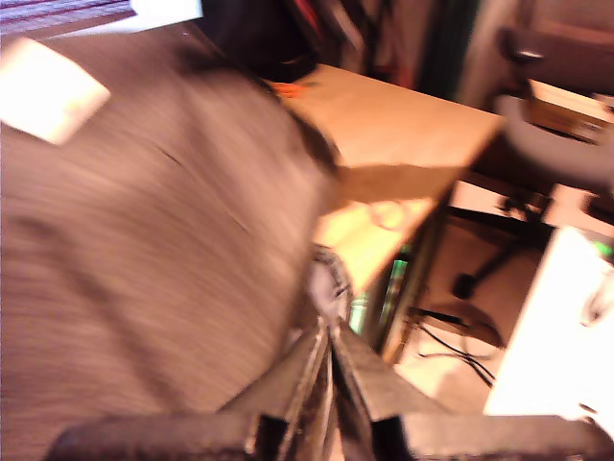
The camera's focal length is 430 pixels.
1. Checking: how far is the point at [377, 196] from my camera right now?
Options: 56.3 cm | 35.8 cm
56.3 cm
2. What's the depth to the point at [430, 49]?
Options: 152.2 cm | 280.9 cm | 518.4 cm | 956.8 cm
152.2 cm
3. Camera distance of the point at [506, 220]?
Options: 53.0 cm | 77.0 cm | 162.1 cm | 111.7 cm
162.1 cm
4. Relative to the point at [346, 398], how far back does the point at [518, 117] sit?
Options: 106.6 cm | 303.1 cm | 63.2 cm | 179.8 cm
106.6 cm
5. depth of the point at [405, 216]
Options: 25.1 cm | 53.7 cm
53.7 cm
